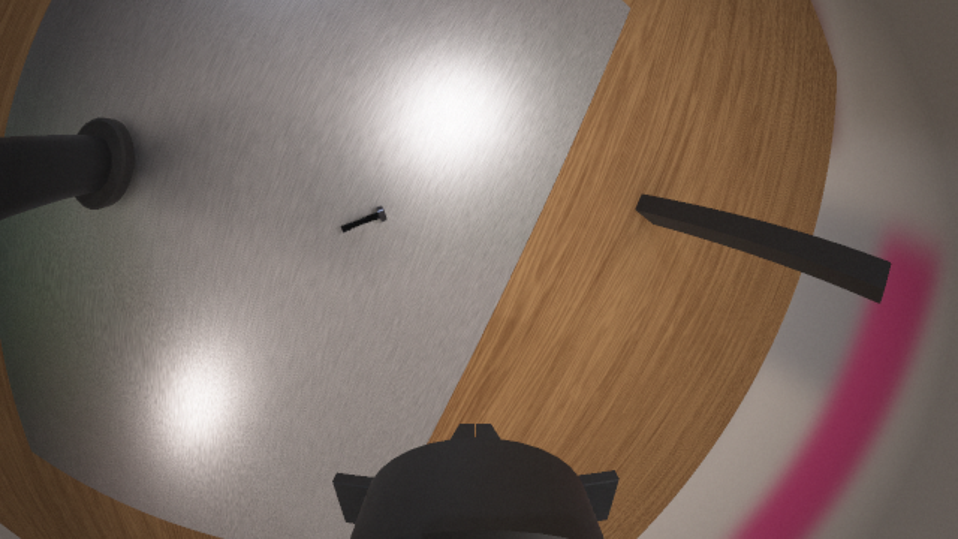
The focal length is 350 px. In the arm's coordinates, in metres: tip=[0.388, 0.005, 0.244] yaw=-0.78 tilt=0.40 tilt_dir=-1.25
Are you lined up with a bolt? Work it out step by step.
Bolt: pixel (367, 219)
Spot straight below the gripper: (398, 279)
Error right in the image ≈ -0.027 m
Error up in the image ≈ 0.066 m
Image right, in the arm's axes = (cos(yaw), sin(yaw)) = (cos(-0.78), sin(-0.78)) = (0.711, -0.703)
Image up, in the arm's axes = (-sin(yaw), cos(yaw)) = (0.703, 0.711)
Move = error right · image right + error up · image up = -0.027 · (0.711, -0.703) + 0.066 · (0.703, 0.711) = (0.027, 0.066) m
Goal = tip + move = (0.388, 0.005) + (0.027, 0.066) = (0.415, 0.071) m
Distance to move = √(0.027² + 0.066²) = 0.071 m
Lined up (within 0.02 m)? 0.071 ≥ 0.02, so no
